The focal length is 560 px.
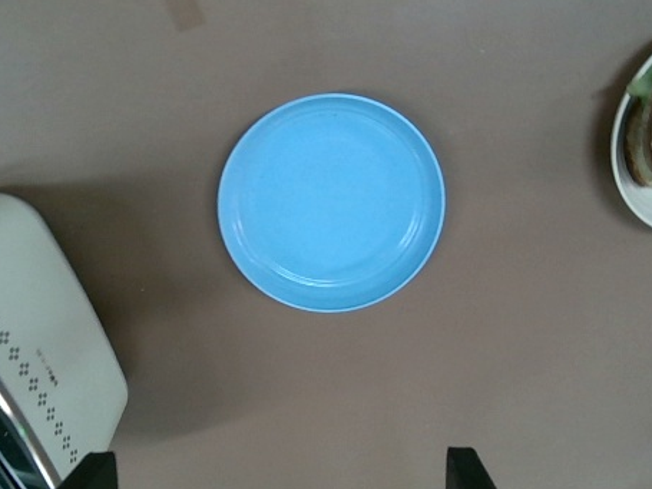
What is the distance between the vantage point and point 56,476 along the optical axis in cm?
37.9

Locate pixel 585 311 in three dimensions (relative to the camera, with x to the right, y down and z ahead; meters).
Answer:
(0.268, 0.070, 0.572)

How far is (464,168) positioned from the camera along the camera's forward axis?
0.510m

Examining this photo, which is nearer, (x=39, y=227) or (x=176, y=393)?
(x=39, y=227)

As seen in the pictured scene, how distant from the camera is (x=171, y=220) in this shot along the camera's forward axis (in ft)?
1.645

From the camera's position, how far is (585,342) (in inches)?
23.01

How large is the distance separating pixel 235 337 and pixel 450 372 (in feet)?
0.745

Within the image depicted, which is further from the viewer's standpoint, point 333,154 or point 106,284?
point 106,284

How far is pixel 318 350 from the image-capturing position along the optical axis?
0.560 m

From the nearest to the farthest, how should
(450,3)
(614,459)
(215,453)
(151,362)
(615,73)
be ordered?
(450,3)
(615,73)
(151,362)
(215,453)
(614,459)

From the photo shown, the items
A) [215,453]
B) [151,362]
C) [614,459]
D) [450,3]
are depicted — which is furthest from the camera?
[614,459]

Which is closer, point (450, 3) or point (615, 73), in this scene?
point (450, 3)

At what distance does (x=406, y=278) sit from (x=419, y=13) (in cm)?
23.1

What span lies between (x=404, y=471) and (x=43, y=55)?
54.7 centimetres

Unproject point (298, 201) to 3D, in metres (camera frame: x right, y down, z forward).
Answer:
(-0.024, -0.038, 0.497)

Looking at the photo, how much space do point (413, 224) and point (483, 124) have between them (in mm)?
109

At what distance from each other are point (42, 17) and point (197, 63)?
0.124 meters

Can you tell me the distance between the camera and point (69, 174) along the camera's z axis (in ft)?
1.572

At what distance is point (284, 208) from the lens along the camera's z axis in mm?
497

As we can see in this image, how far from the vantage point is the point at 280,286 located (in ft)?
1.691

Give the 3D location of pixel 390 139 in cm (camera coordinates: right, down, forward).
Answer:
(5.6, -9.0, 48.2)

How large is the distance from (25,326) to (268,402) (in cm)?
26.2

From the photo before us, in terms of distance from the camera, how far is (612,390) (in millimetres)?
610
